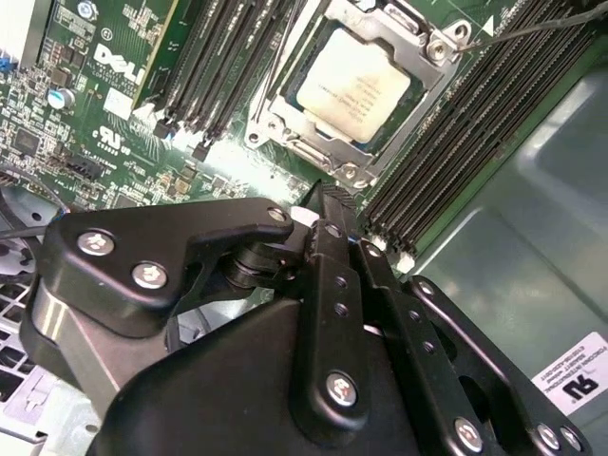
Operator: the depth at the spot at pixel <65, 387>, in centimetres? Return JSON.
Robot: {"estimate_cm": 16.8}
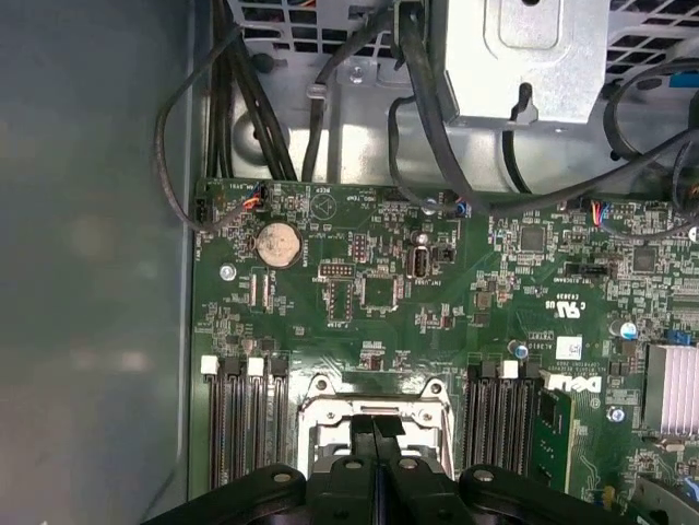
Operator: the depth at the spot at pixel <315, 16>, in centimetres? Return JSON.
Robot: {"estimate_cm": 17.8}
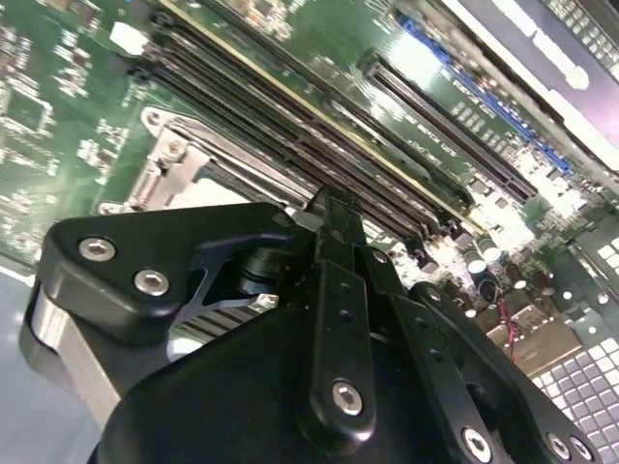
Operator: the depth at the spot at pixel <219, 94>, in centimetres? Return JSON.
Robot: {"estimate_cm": 15.1}
